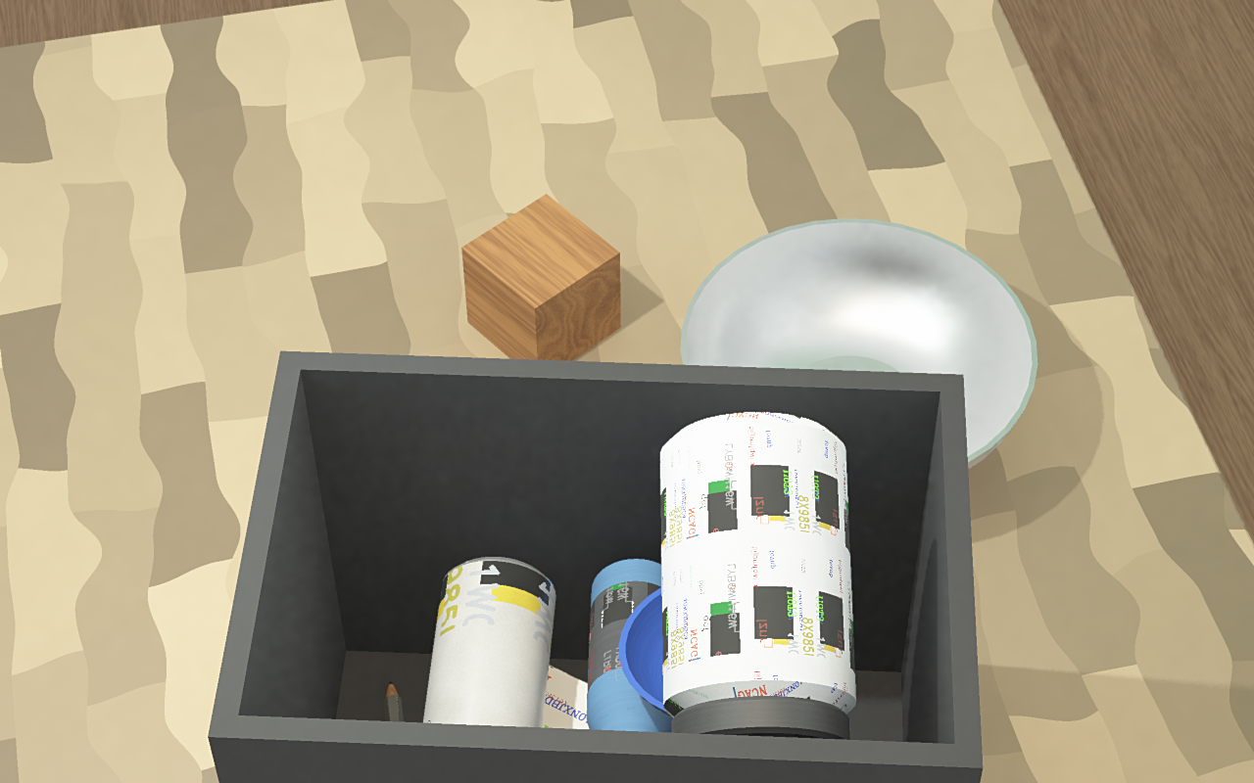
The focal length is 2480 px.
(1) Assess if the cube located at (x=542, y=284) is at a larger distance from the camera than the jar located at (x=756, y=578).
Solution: Yes.
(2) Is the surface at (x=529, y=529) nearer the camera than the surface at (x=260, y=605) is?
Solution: No.
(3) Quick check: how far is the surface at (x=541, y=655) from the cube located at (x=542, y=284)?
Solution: 282 mm.
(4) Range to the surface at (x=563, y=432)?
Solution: 1109 mm.
